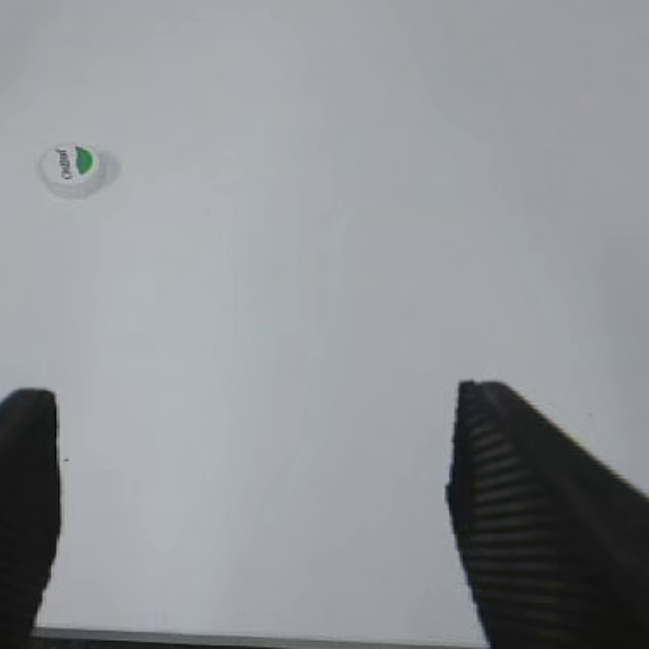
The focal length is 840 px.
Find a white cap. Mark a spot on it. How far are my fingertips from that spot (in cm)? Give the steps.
Where the fingertips would meet: pixel (260, 450), depth ~ 12.1 cm
White cap: pixel (72, 169), depth ~ 44.6 cm
Forward = object depth - fingertip depth = 44.6 - 12.1 = 32.5 cm
Right of the fingertips ~ -10.3 cm
Down from the fingertips ~ -8.1 cm
Distance = sqrt(forward**2 + right**2 + down**2) = sqrt(32.5**2 + (-10.3)**2 + (-8.1)**2) = 35.0 cm
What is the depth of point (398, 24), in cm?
54.1
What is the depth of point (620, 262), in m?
0.436
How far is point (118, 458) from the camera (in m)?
0.366
